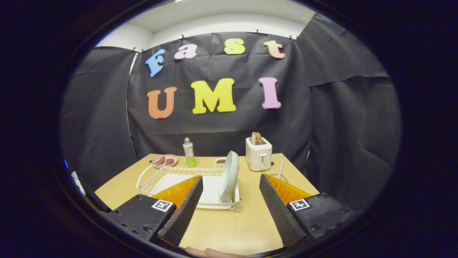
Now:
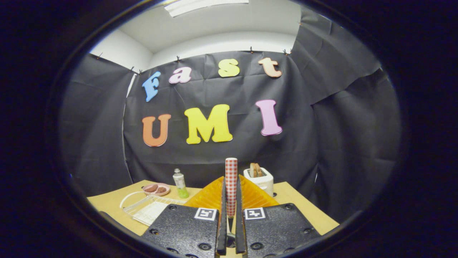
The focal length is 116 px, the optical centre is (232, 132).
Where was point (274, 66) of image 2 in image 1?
[279, 48]
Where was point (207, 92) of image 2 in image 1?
[213, 67]
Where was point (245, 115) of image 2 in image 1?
[248, 89]
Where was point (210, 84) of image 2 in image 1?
[216, 59]
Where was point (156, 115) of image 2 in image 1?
[161, 88]
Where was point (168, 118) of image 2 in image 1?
[174, 91]
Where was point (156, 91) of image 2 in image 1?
[160, 66]
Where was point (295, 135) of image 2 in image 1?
[292, 111]
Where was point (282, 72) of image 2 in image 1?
[286, 54]
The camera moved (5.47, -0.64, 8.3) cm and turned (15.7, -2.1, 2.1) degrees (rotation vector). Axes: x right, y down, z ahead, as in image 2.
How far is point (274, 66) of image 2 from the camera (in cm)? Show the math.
Match in image 1: (279, 48)
Lens distortion: too large to triangulate
Depth by eye: about 84.7 cm
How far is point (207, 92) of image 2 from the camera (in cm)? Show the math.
Match in image 1: (213, 67)
Lens distortion: too large to triangulate
Depth by eye: about 81.5 cm
